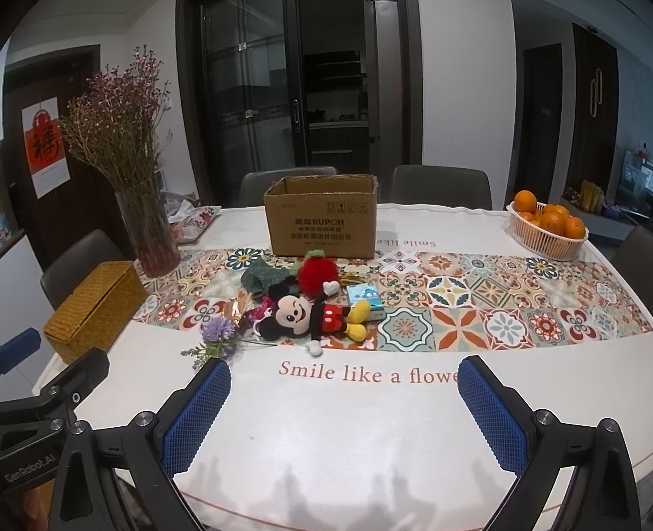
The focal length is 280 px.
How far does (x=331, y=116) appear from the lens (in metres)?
3.42

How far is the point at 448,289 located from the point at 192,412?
505 millimetres

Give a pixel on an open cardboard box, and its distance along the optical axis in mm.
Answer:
[323, 215], 564 mm

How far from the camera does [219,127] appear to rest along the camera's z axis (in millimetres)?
1709

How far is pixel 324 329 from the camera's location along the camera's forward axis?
0.42 metres

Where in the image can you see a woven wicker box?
[93, 307]

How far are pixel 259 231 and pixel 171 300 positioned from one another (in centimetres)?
33.2

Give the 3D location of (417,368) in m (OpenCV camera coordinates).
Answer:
(0.129, 0.147, 0.359)

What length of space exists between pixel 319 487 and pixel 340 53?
13.121 feet

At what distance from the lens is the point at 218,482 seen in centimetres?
23.6

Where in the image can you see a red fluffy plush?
[317,273]

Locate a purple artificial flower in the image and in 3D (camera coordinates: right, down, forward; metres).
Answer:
(218, 331), at (-0.162, 0.097, 0.381)

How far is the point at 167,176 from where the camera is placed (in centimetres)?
183.7

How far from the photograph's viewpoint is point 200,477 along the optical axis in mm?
239

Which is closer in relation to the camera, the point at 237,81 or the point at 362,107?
the point at 237,81

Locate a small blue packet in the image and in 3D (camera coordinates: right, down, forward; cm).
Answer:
(361, 295), at (5.9, 5.1, 46.0)

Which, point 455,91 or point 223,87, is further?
point 223,87

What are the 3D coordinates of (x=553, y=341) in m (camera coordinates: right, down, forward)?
(0.393, 0.129, 0.347)

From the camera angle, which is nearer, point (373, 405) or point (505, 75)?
point (373, 405)

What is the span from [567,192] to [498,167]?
1.37 metres

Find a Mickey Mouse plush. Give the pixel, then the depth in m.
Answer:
[312, 313], 0.421 m

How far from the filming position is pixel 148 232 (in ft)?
1.91

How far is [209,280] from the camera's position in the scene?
0.59m
